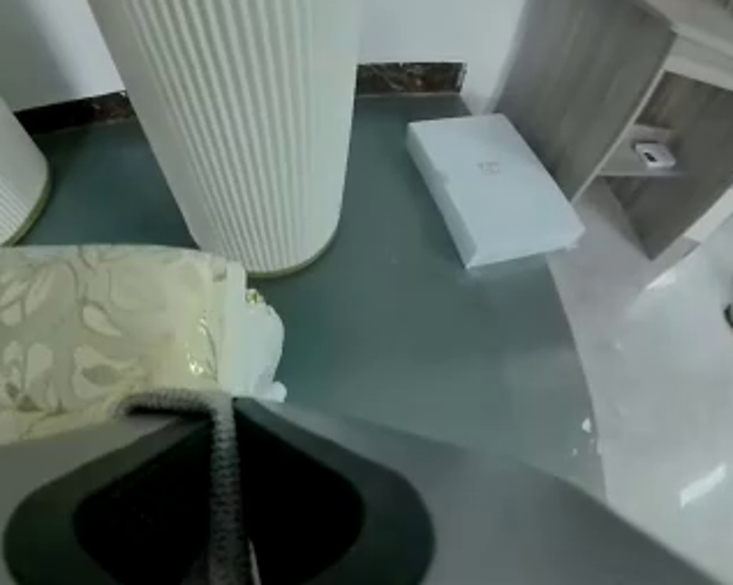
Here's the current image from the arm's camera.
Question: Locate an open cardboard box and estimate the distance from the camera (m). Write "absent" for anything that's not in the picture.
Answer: absent

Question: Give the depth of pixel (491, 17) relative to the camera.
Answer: 0.681 m

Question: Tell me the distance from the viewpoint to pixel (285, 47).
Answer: 0.236 m

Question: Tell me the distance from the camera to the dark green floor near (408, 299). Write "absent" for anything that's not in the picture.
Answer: 0.612 m

